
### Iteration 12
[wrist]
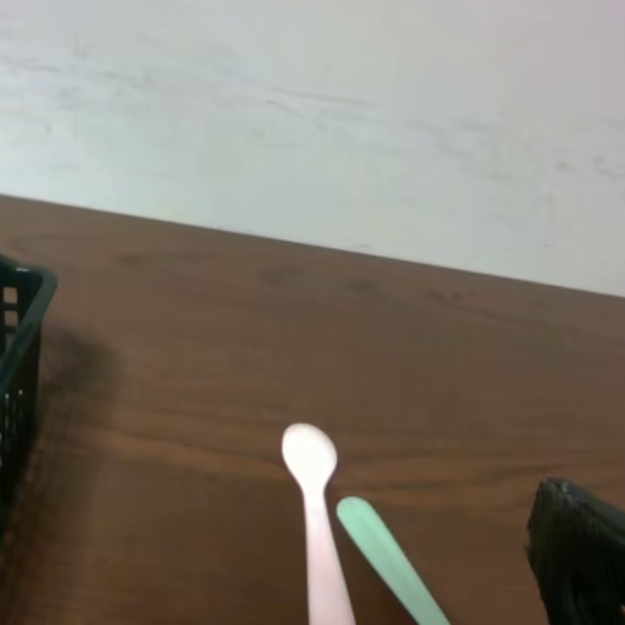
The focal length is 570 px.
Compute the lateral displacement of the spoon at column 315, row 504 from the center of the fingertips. Should be 2.9cm to the right.

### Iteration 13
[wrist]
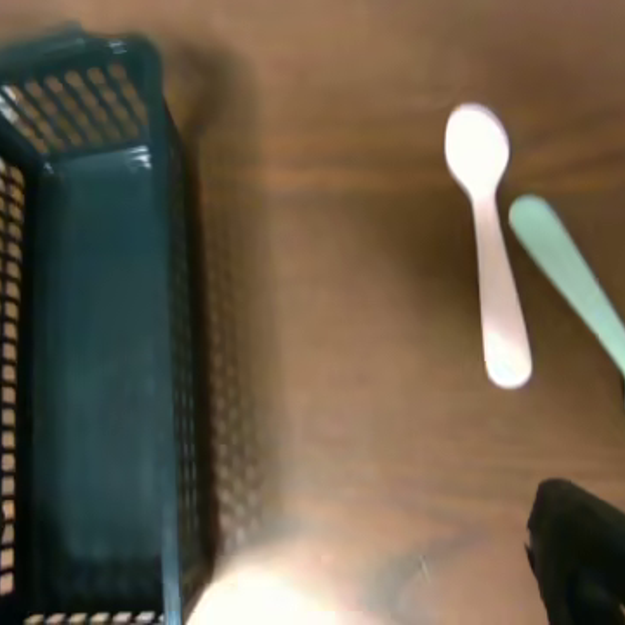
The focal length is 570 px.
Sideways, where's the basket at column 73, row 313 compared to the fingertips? 11.3cm to the left, more or less.
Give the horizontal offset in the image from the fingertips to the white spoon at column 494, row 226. That's 12.4cm to the right.
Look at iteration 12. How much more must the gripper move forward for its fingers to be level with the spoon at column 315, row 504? 17.0cm along the approach axis.

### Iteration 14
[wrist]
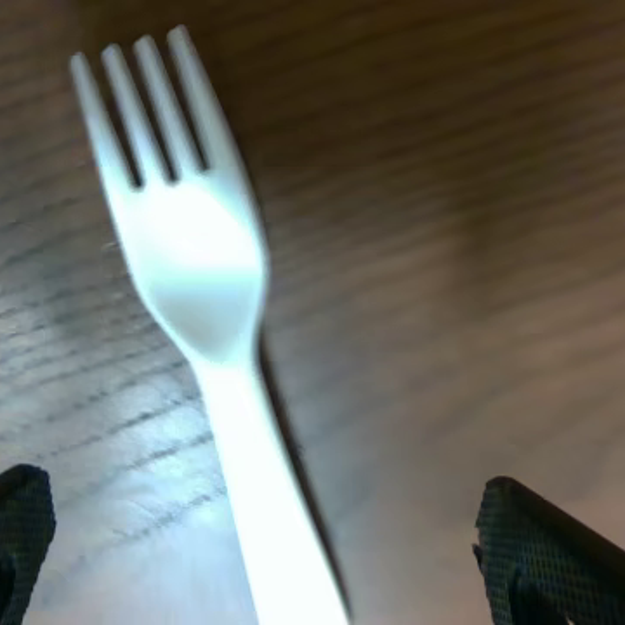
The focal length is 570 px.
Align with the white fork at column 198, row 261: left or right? Left, judging by the image.
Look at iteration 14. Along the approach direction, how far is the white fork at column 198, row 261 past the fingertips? That'd be 3.2cm.
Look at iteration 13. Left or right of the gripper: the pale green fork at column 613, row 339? The pale green fork at column 613, row 339? right.
